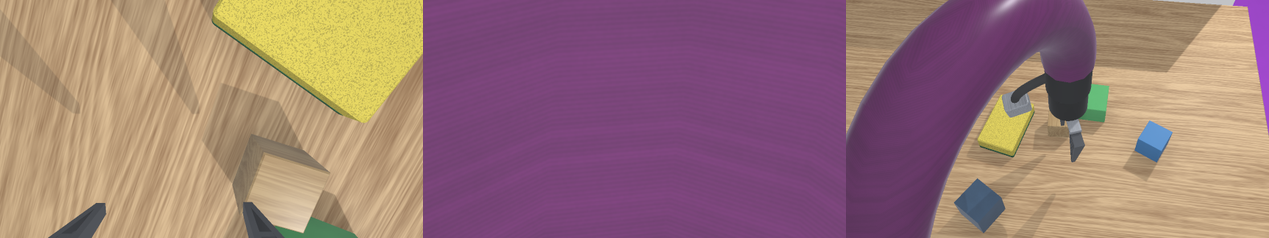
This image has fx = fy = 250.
Prompt: The gripper needs to line up with the block @ (x=280, y=182); what side-to-side move does that take?
1. left: 5.9 cm
2. right: 5.9 cm
Response: 2

Prompt: What planar nudge makes the fingers point straight at the sponge @ (x=331, y=45)?
1. right: 8.8 cm, down: 8.6 cm
2. left: 8.8 cm, up: 8.6 cm
3. right: 8.8 cm, up: 8.6 cm
4. left: 8.8 cm, down: 8.6 cm
Response: 3

Prompt: Teleop check — nudging the hand 4 cm forward, would it still be short of the sponge @ (x=331, y=45)?
1. Yes
2. No
Response: 2

Prompt: gripper pushed 2.3 cm where it points... still short of the block @ (x=280, y=182)?
1. Yes
2. No
Response: 2

Prompt: In the tool frame, where vertically is the block @ (x=280, y=182) compared with the gripper's line of pointing?
Response: Up: 0.9 cm.

